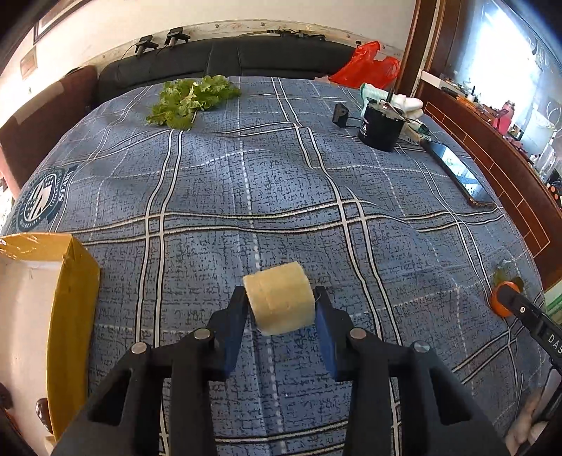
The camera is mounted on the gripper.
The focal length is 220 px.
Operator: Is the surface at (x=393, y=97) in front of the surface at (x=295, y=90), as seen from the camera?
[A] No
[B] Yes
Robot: [B]
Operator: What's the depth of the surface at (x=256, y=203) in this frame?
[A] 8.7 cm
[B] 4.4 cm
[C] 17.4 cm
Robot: [C]
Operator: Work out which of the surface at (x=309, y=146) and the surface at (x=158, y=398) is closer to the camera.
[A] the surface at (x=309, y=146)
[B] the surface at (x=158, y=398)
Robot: [B]
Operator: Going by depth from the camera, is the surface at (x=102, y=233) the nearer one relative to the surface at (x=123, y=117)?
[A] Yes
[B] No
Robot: [A]
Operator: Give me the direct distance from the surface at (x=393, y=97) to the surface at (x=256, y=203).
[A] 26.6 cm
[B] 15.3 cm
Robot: [A]
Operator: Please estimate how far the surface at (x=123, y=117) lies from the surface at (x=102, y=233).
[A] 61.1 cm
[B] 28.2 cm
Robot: [B]
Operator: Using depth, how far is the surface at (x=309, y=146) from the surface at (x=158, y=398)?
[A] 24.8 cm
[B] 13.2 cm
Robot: [A]
